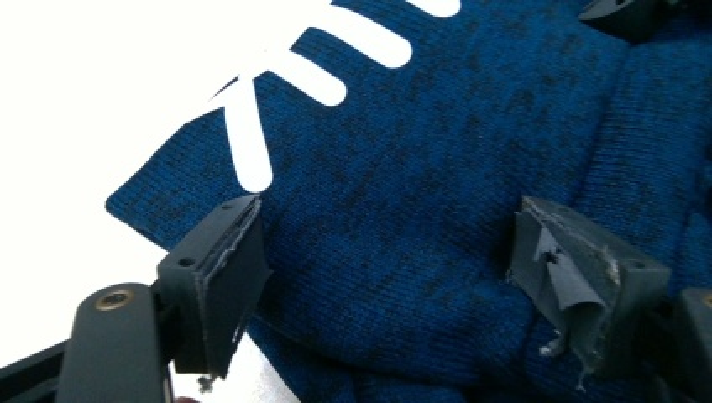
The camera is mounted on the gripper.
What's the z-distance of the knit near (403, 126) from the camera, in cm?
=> 13.5
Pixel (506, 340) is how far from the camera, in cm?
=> 9.1
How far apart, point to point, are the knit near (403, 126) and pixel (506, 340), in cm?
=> 7.9
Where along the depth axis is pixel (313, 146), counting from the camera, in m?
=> 0.132
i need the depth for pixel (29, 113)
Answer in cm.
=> 18.3
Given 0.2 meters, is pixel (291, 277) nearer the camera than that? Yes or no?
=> Yes
